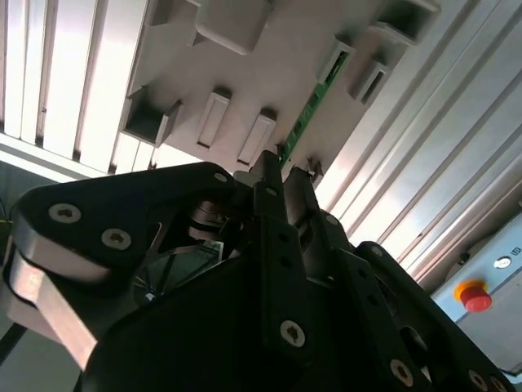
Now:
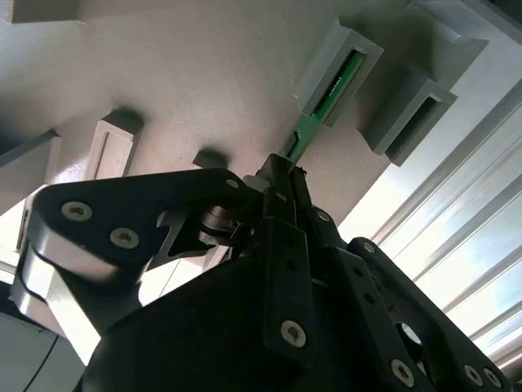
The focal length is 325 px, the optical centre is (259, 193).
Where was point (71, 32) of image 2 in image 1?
[198, 50]
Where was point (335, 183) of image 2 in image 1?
[337, 124]
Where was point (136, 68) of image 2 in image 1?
[231, 66]
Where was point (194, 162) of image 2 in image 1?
[259, 116]
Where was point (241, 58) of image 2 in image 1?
[285, 58]
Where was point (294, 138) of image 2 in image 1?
[314, 99]
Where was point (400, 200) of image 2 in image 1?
[375, 133]
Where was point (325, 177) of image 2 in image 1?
[331, 121]
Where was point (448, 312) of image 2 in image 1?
[414, 209]
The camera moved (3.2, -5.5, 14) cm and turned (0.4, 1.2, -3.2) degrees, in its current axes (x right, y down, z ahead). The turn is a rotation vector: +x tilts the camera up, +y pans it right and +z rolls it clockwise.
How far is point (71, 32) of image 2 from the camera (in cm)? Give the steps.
In image 1: (198, 50)
Lens distortion: small
With the camera's turn undone = (198, 50) rotated by (-0.4, -1.2, 3.2) degrees = (199, 49)
Shift in x = 199 − 71 = 128 px
Pixels from centre = 199 − 259 = -60 px
Depth = (focal length × move right − pixels from centre × move ahead) / shift = (325 × 3.2 − (-60) × 14) / 128 = (1040 − (-840)) / 128 = 1880 / 128 = 14.7 cm
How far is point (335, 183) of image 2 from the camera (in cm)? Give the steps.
In image 1: (337, 124)
Lens distortion: small
With the camera's turn undone = (337, 124) rotated by (-0.4, -1.2, 3.2) degrees = (333, 131)
Shift in y = 131 − 183 = -52 px
Pixels from centre = 131 − 193 = -62 px
Depth = (focal length × move down − pixels from centre × move ahead) / shift = (325 × (-5.5) − (-62) × 14) / (-52) = (-1787.5 − (-868)) / (-52) = -919.5 / (-52) = 17.7 cm
